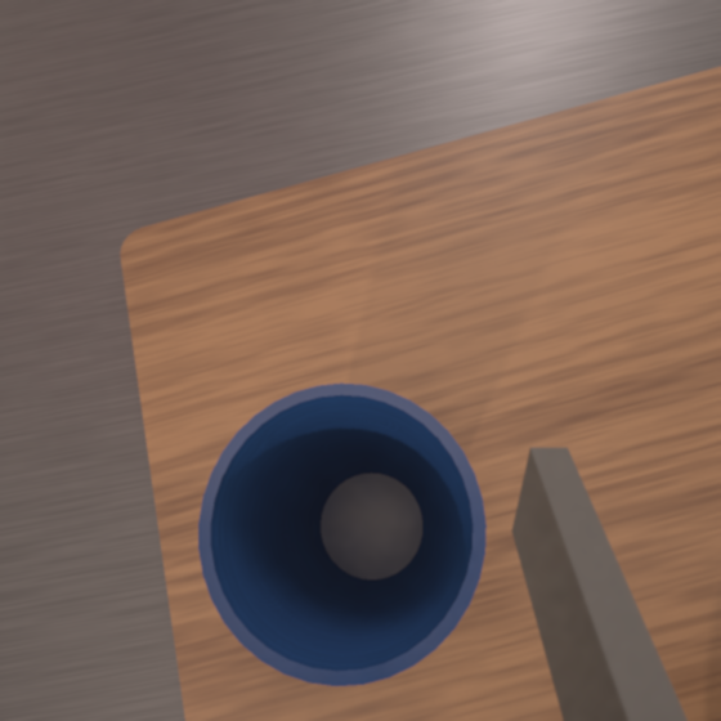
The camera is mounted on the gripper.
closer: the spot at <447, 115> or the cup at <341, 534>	cup at <341, 534>
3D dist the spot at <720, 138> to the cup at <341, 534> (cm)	25.5
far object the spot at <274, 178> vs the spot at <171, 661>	spot at <274, 178>
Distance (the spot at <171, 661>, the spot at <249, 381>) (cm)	11.8
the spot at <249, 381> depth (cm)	25.7
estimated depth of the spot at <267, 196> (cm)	28.4
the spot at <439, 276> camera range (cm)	26.3
